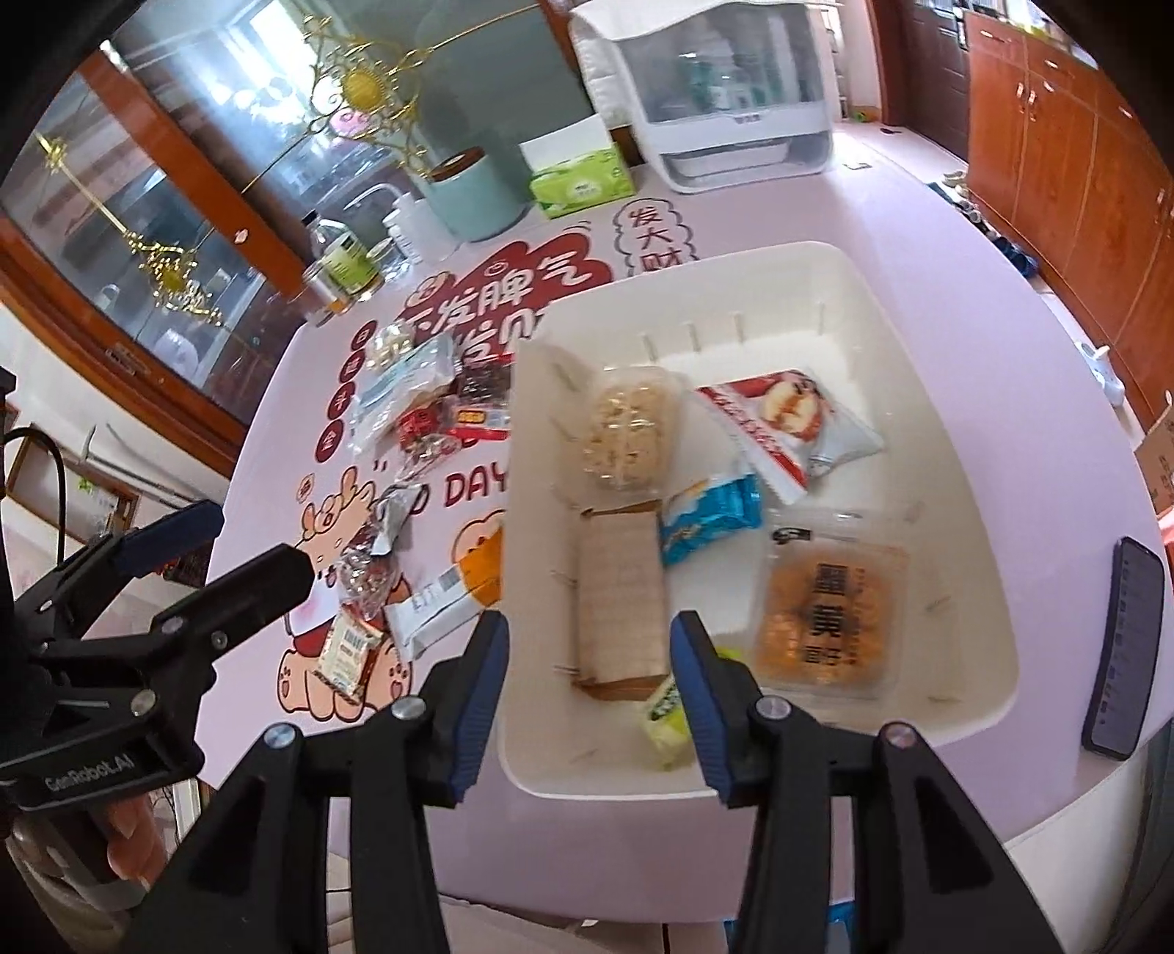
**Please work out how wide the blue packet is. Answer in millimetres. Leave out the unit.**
35

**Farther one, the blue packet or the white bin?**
white bin

